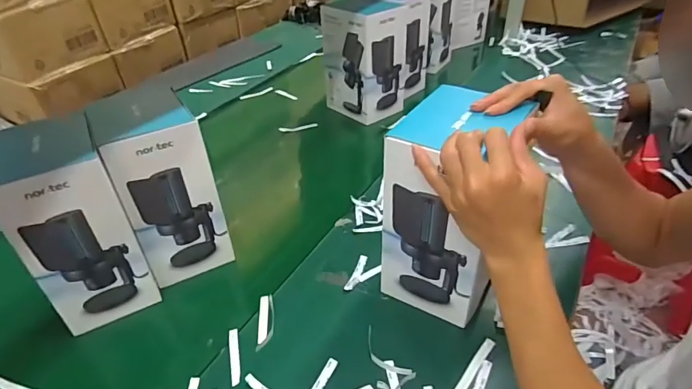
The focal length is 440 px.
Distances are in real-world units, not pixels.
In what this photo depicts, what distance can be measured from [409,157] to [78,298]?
0.435 m

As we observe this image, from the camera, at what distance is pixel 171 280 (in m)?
0.604

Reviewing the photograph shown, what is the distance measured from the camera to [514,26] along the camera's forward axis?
1.365m

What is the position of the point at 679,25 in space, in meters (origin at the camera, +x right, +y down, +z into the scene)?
(0.245, -0.124, 0.342)

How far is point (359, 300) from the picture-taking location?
0.565 m

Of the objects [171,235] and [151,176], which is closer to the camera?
[151,176]

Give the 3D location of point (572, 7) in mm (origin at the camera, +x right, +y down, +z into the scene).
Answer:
(677, -561, 1377)

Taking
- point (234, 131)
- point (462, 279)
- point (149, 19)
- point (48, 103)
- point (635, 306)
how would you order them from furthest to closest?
point (234, 131), point (635, 306), point (149, 19), point (48, 103), point (462, 279)

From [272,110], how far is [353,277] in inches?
53.52

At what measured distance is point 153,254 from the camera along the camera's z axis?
1.872 feet

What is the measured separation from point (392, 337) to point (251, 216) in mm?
1566

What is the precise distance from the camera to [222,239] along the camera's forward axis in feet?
2.068

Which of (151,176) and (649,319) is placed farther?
(649,319)

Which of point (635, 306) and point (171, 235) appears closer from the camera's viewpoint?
point (171, 235)

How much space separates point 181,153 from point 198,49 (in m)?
1.163

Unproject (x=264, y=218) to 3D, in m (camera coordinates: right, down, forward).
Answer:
(-0.395, 0.116, 2.067)

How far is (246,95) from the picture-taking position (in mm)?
1182

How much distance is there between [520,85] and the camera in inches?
18.60

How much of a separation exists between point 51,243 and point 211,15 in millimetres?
1283

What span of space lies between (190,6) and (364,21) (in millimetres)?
855

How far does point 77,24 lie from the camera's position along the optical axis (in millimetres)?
1184

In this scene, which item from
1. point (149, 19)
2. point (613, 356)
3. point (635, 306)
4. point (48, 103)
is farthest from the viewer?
point (635, 306)

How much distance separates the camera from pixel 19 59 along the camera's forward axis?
1.101 m
